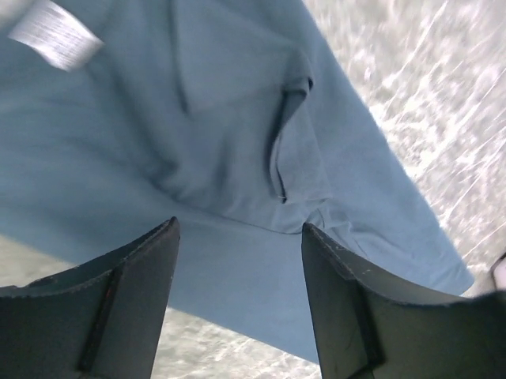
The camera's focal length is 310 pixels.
- how far forward must the claw go to be level with the small white printed care label at (48, 29)
Answer in a sentence.
- The approach depth from the fingertips to the small white printed care label at (48, 29) is about 3.3 in.
- Side of the small white printed care label at (48, 29) with respect to the end effector: left or right? Answer in a sentence.
- The side of the gripper that the small white printed care label at (48, 29) is on is the left.
- gap between jaw tips and the cloth at (215, 114)? Answer in a sentence.
- The Euclidean distance from the gripper fingertips to the cloth at (215, 114) is 4.0 in.
